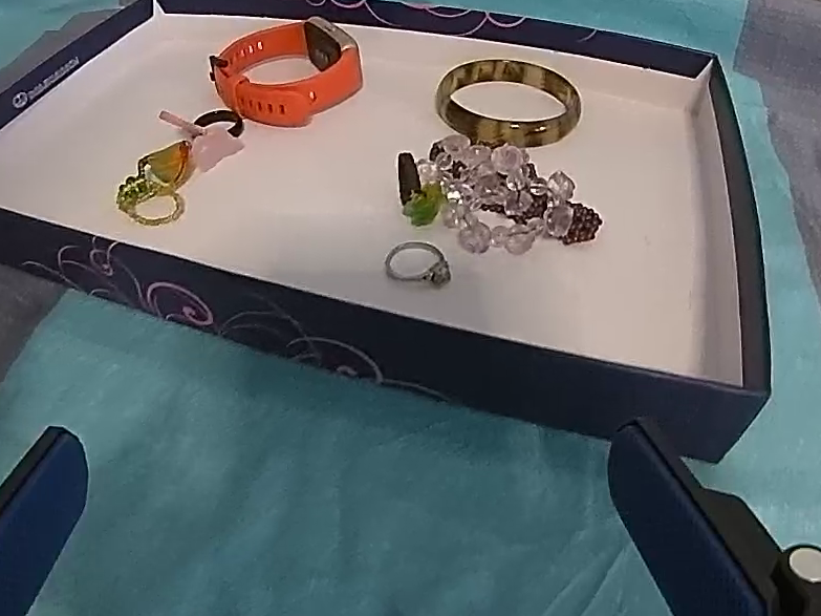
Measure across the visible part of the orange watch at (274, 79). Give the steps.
Physical span ≈ 6.1 cm
Edge pixels: (228, 106), (350, 36)
Apparent span = √((350 - 228)² + (106 - 36)²) = 141 px
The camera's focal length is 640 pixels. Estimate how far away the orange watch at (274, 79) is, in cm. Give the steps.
Depth = focal length · physical span / apparent span = 640 · 6.1 / 141 = 27.7 cm
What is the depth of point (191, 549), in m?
0.138
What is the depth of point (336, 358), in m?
0.167
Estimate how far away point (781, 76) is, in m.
0.302
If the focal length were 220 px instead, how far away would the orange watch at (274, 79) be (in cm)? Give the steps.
Depth = focal length · physical span / apparent span = 220 · 6.1 / 141 = 9.5 cm
